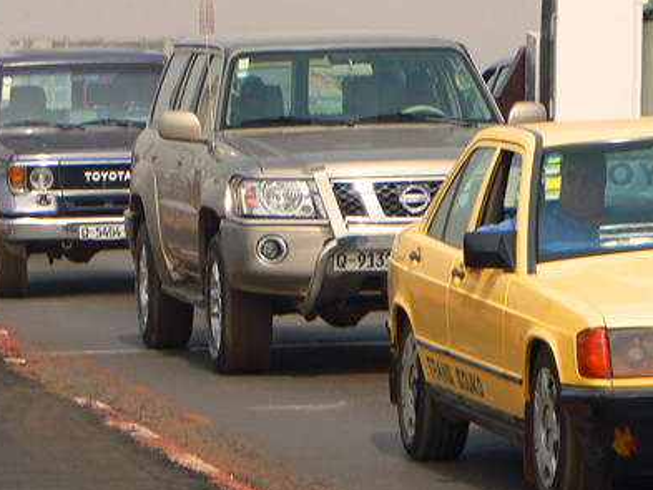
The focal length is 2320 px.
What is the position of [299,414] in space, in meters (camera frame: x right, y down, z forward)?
(-0.14, 0.89, 12.25)

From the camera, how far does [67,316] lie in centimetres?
1835

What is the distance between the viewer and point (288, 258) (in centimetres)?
1349

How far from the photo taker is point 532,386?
9045 mm

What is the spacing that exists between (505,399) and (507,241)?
0.64 m

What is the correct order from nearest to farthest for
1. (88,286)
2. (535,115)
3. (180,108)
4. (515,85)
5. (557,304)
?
(557,304), (535,115), (180,108), (88,286), (515,85)

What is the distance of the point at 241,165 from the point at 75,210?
6.01 m

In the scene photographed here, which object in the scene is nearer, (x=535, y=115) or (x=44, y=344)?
(x=535, y=115)

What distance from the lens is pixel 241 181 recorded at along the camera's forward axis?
542 inches

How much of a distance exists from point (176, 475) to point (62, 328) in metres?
7.55

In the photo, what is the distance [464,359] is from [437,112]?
17.9 feet

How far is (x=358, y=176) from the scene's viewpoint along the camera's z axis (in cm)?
1360

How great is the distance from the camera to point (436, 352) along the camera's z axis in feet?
33.5

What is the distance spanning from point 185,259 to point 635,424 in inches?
275

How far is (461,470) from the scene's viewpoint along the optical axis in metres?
10.4

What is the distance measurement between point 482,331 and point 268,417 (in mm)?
2755

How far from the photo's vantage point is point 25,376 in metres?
14.0

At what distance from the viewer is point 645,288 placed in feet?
28.8

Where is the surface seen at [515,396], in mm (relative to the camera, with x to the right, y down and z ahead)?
(746, 596, 9192)

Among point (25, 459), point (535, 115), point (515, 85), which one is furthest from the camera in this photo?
point (515, 85)

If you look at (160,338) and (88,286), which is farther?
(88,286)

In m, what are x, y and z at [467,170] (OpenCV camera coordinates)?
(0.64, -0.34, 10.64)
